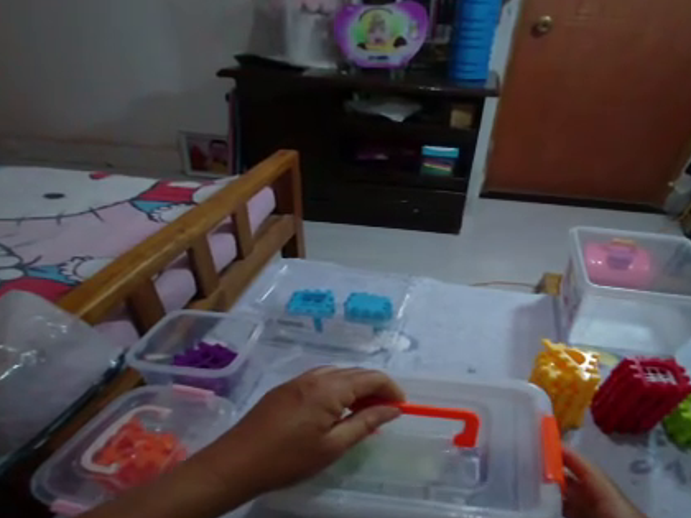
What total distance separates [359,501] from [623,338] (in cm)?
45.1

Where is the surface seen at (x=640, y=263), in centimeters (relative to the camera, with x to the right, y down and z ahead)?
(77.8, 1.5, 127.7)

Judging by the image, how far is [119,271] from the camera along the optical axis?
64.1cm

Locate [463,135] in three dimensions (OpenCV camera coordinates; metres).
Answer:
(0.409, -0.558, 1.777)

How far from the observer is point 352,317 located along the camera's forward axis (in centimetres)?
59.9

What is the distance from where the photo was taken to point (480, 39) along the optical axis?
1.767 metres

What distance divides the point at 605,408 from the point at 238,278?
692 millimetres

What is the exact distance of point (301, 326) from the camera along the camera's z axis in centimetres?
59.0

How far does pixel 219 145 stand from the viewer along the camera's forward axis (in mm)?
2633

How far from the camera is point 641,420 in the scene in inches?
17.46

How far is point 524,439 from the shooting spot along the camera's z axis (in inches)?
13.00

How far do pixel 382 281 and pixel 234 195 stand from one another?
31.9 cm

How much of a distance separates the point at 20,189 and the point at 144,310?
2.517 ft

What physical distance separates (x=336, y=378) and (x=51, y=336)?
329mm

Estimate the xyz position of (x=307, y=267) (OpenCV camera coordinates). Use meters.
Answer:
(-0.054, 0.018, 0.762)

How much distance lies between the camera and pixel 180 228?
0.759m

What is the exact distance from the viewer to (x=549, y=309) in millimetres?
673
